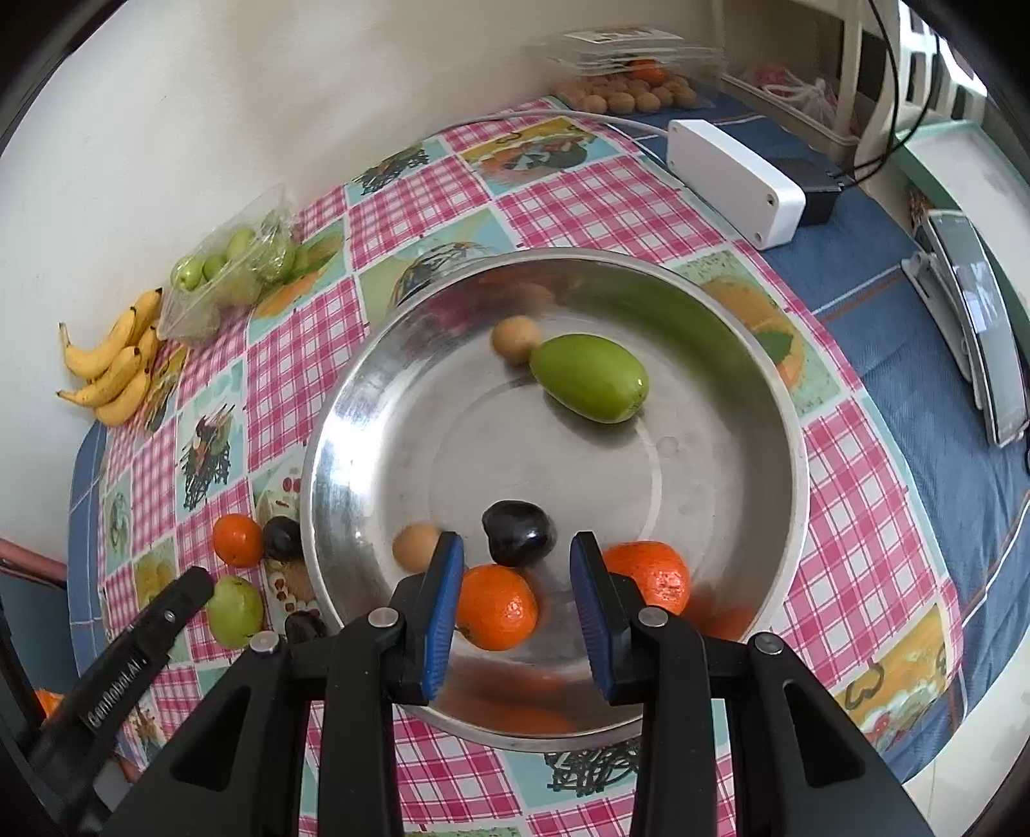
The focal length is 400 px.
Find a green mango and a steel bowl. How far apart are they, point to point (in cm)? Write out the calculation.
Green mango: at (588, 373), depth ≈ 16.6 cm
Steel bowl: at (434, 431), depth ≈ 21.2 cm
Difference across the image ≈ 7.8 cm
Depth difference = 21.2 − 16.6 = 4.6 cm
Distance = √(difference across the image² + depth difference²) = √(7.8² + 4.6²) = 9.1 cm
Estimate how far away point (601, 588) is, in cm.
8.8
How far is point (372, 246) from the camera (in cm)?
28.4
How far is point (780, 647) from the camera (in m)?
0.061
